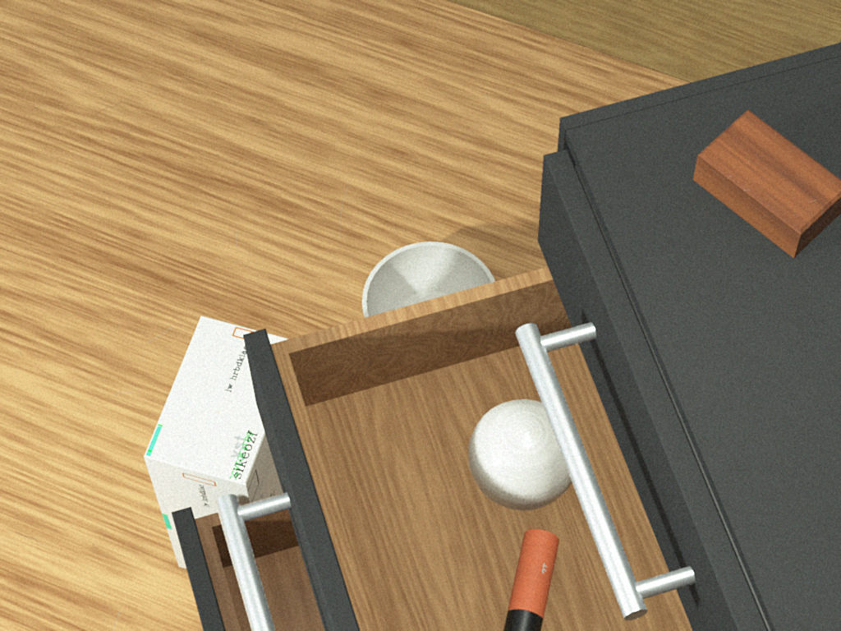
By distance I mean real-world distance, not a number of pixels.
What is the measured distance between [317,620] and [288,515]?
2.74 inches

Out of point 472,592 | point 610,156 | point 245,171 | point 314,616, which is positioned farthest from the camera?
point 245,171

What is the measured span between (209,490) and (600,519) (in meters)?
0.365

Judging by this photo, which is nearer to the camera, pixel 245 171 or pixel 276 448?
pixel 276 448

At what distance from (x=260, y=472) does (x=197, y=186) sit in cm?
34.0

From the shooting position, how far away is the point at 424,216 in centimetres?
146.0

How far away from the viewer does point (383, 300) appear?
1.411 m

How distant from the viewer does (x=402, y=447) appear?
3.478 feet

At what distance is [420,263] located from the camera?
1.418 metres

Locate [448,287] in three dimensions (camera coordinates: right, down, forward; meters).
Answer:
(0.020, -0.020, 1.422)

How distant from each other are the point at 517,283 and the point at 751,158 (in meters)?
0.171

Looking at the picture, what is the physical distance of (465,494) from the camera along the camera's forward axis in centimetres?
104.6

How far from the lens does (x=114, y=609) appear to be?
131.6 cm

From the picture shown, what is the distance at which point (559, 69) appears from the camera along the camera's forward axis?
1.522m

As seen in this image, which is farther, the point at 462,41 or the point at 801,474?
the point at 462,41

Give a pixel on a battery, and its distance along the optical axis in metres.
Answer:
(532, 581), 1.003 metres

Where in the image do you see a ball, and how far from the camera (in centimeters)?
[517,457], 99.7 centimeters

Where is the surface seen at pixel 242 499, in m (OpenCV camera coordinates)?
(-0.105, 0.109, 1.191)

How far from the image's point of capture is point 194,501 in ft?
3.996
